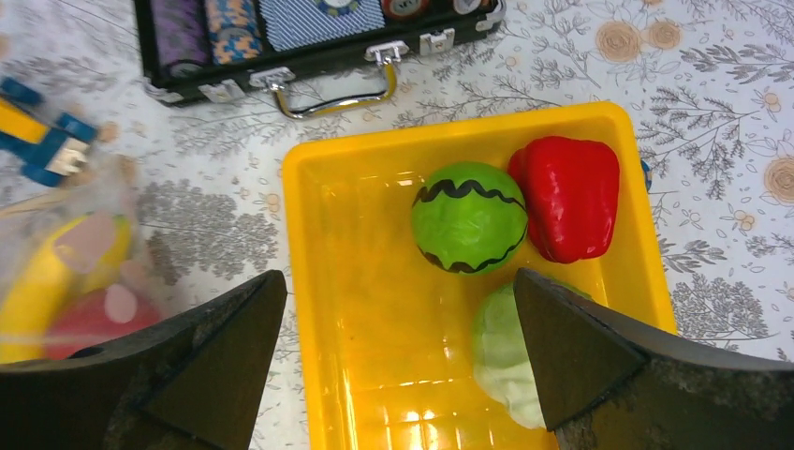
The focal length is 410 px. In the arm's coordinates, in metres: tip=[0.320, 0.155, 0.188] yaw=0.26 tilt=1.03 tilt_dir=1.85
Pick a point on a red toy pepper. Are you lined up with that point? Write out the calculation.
Red toy pepper: at (564, 169)
Spot straight below the gripper: (409, 286)
Error right in the picture ~ 0.106 m
Error up in the picture ~ 0.077 m
Picture right, in the arm's axes = (cos(yaw), sin(yaw)) = (cos(0.26), sin(0.26)) = (0.966, 0.257)
Picture up, in the arm's axes = (-sin(yaw), cos(yaw)) = (-0.257, 0.966)
Move = error right * picture right + error up * picture up = 0.106 * (0.966, 0.257) + 0.077 * (-0.257, 0.966) = (0.083, 0.102) m
New position = tip + move = (0.320, 0.155) + (0.083, 0.102) = (0.403, 0.257) m
Length of the move = sqrt(0.083**2 + 0.102**2) = 0.132 m
Lined up (within 0.02 m)? 0.132 >= 0.02, so no
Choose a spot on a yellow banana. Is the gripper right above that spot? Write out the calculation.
Yellow banana: at (45, 267)
Spot straight below the gripper: (409, 286)
Error right in the picture ~ -0.271 m
Error up in the picture ~ 0.014 m
Picture right, in the arm's axes = (cos(yaw), sin(yaw)) = (cos(0.26), sin(0.26)) = (0.966, 0.257)
Picture up, in the arm's axes = (-sin(yaw), cos(yaw)) = (-0.257, 0.966)
Move = error right * picture right + error up * picture up = -0.271 * (0.966, 0.257) + 0.014 * (-0.257, 0.966) = (-0.265, -0.056) m
New position = tip + move = (0.320, 0.155) + (-0.265, -0.056) = (0.055, 0.099) m
Length of the move = sqrt((-0.265)**2 + (-0.056)**2) = 0.271 m
Lined up (within 0.02 m)? 0.271 >= 0.02, so no
